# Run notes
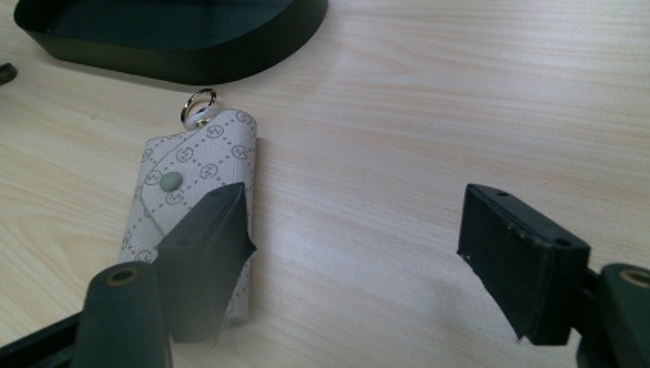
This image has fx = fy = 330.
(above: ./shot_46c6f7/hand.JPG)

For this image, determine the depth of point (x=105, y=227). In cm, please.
18.4 cm

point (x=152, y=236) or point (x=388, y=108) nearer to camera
Point (x=152, y=236)

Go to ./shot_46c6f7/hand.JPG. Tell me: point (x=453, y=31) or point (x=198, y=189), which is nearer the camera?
Point (x=198, y=189)

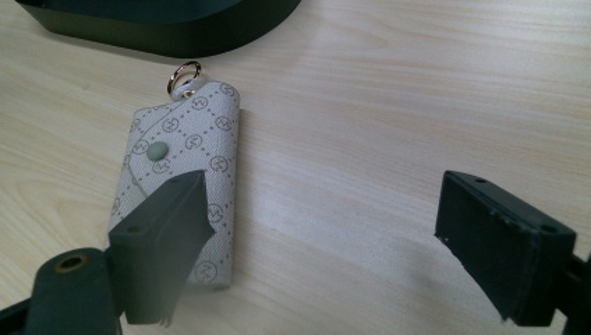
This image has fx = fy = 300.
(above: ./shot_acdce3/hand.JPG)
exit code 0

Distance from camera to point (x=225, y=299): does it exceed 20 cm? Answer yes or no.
No

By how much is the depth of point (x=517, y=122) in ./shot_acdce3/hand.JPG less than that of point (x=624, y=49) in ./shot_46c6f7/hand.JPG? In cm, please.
3.0 cm

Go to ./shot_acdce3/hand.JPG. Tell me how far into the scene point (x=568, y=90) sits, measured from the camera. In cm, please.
14.8 cm

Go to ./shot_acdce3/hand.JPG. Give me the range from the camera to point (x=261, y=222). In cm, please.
14.9 cm

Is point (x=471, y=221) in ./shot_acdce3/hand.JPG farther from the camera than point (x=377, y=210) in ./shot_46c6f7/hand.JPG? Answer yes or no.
No

